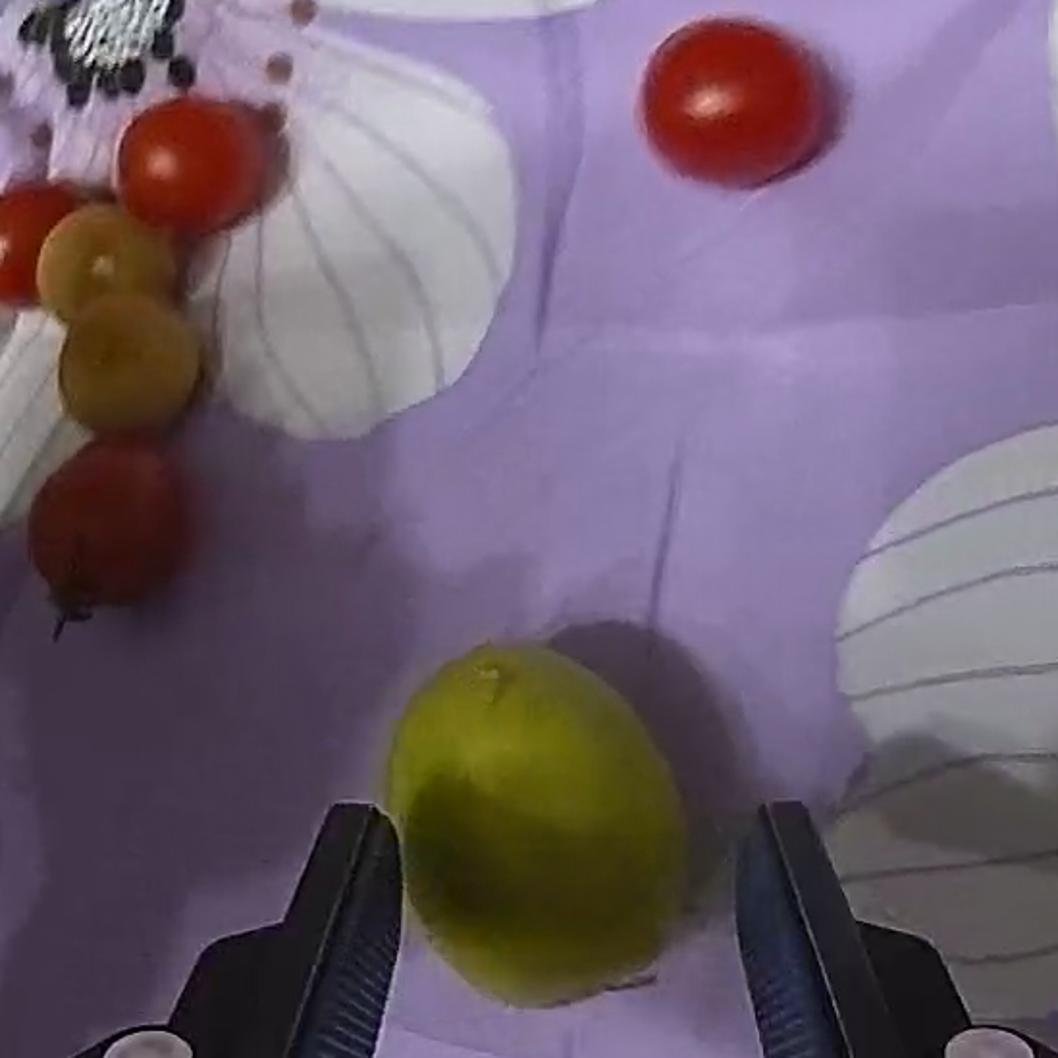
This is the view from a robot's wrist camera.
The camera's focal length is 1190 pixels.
Which direction, left or right, would the lone red tomato at <735, 103> need to go to end up on the other side of the dark red fruit at <110, 525> as seen by the camera?
Answer: left
Discarding the one that sits higher in the picture, which of the lone red tomato at <735, 103> or the dark red fruit at <110, 525> is kept?
Answer: the dark red fruit
If the aim is to nudge the lone red tomato at <735, 103> so it ends up further from the dark red fruit at <110, 525>, should the gripper contact the lone red tomato at <735, 103> on its right or left side from the camera's perspective?
Answer: left
Suppose one were moved onto the camera's line of sight to the other, both keeping their distances. Which of the dark red fruit at <110, 525> or the green lemon at <540, 848> would be blocked?
Answer: the dark red fruit
